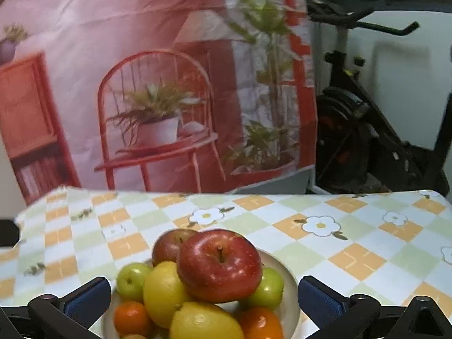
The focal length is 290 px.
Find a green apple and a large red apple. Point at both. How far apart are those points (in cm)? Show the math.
Green apple: at (268, 295), depth ≈ 24.0 cm
Large red apple: at (218, 264), depth ≈ 21.0 cm
Offset across the image ≈ 5.7 cm
Depth offset = 24.0 - 21.0 = 3.0 cm
Straight-line distance = √(offset across the image² + depth offset²) = √(5.7² + 3.0²) = 6.4 cm
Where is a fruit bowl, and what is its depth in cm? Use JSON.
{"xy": [289, 314], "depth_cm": 24.5}
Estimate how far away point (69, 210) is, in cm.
56.6
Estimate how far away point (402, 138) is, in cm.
111.8
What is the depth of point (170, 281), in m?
0.246
